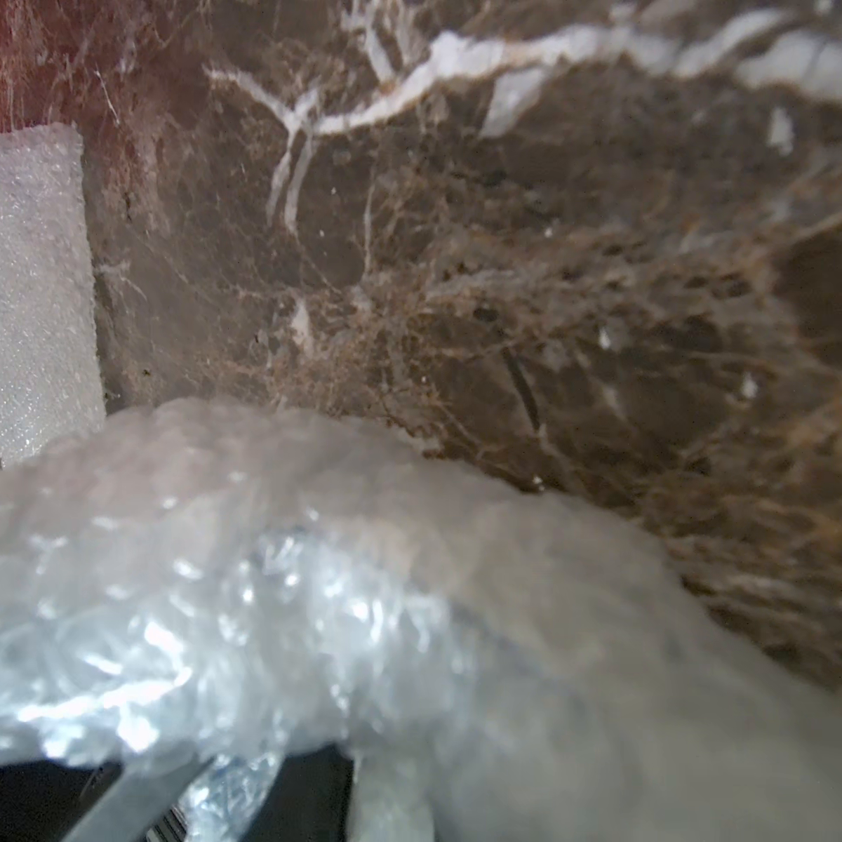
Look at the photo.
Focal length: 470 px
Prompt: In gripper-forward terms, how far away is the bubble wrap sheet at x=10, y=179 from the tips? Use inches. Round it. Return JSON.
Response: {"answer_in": 9}

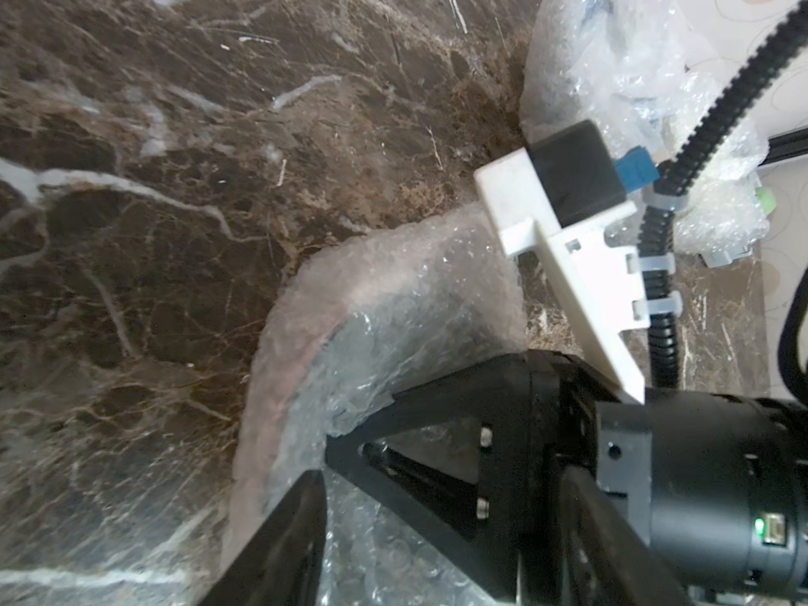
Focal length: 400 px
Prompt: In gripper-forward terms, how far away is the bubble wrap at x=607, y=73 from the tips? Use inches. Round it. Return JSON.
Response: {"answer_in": 7}

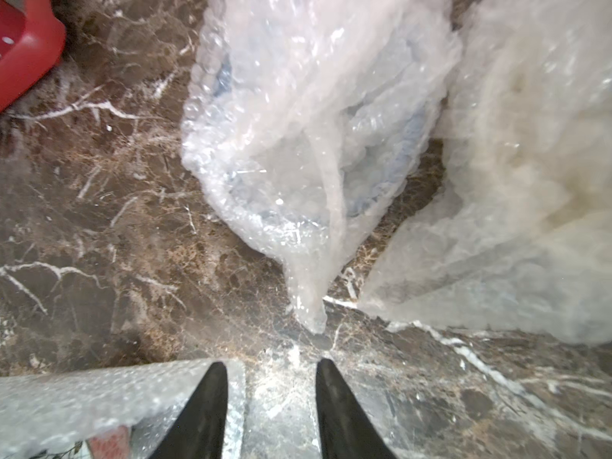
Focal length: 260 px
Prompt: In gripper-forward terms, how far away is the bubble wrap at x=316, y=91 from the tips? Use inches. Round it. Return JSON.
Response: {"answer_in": 2}

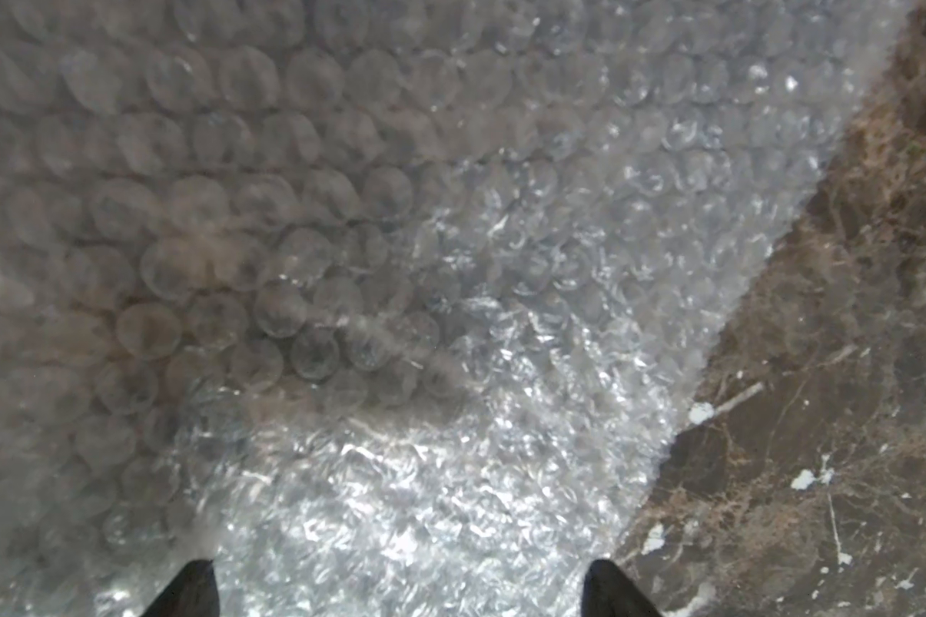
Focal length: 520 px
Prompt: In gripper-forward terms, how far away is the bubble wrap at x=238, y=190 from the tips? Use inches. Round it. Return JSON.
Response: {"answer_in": 1}

